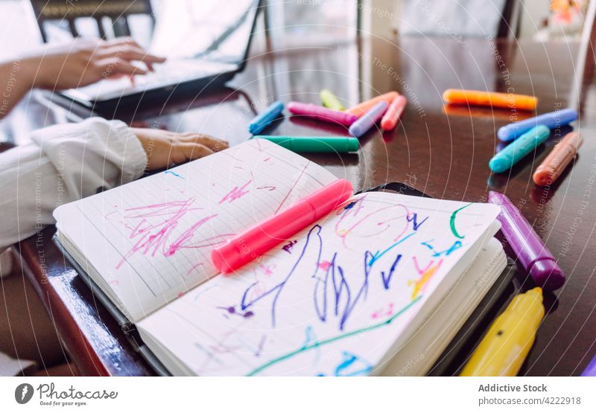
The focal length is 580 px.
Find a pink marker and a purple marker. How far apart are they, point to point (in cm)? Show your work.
Pink marker: at (279, 227), depth ≈ 40.0 cm
Purple marker: at (527, 245), depth ≈ 39.1 cm
Difference in the image plane ≈ 16.8 cm
Depth difference = 40.0 - 39.1 = 0.9 cm
Distance = √(difference in the image plane² + depth difference²) = √(16.8² + 0.9²) = 16.8 cm
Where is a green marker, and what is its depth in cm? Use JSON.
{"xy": [314, 143], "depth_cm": 57.8}
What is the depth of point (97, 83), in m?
0.786
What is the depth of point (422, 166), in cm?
53.9
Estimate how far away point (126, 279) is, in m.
0.362
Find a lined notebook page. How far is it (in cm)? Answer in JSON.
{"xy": [325, 291], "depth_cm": 34.9}
